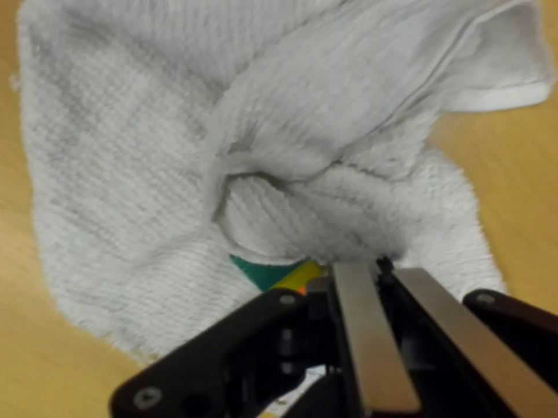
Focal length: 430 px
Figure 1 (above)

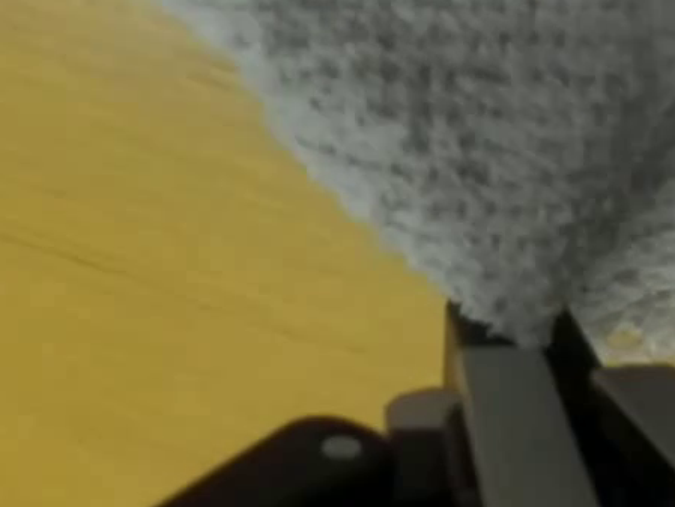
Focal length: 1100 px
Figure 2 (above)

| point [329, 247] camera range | 222 millimetres. |
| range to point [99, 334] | 261 millimetres. |
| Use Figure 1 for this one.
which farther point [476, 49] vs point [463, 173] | Point [463, 173]. |
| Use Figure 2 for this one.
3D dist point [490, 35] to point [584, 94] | 16 millimetres. |
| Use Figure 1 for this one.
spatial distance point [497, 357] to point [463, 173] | 175 millimetres. |
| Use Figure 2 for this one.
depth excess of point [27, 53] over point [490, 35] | 45 millimetres. |
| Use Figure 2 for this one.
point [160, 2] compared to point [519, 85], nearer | Point [519, 85]. |
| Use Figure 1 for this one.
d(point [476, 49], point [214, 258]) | 172 millimetres. |
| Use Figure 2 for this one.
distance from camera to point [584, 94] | 158 millimetres. |
